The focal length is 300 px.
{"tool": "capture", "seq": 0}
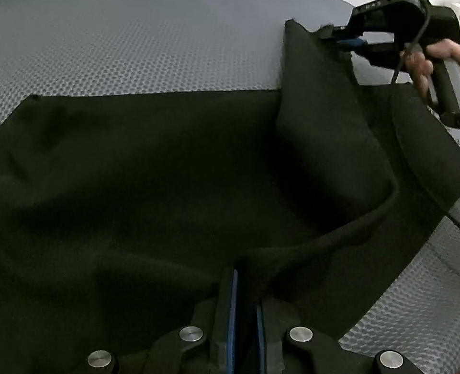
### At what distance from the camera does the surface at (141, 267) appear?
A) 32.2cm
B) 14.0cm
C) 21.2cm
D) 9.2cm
B)

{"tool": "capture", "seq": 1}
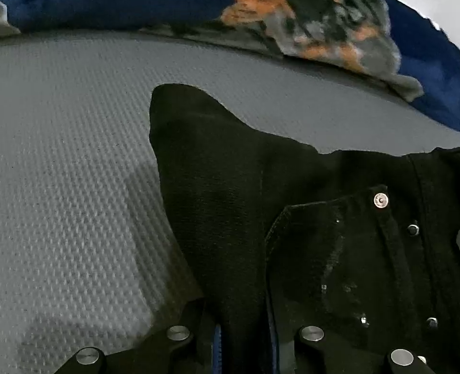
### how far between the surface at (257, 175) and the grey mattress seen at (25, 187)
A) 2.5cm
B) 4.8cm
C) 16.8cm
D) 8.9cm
C)

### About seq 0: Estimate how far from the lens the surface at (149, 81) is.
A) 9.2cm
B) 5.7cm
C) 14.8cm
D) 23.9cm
D)

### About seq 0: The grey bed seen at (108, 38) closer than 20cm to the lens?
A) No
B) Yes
A)

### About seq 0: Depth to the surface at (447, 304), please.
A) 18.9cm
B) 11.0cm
A)

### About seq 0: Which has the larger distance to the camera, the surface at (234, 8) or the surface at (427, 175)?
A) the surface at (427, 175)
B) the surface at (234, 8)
B)

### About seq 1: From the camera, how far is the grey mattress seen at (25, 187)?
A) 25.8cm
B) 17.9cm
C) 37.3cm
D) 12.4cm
B)

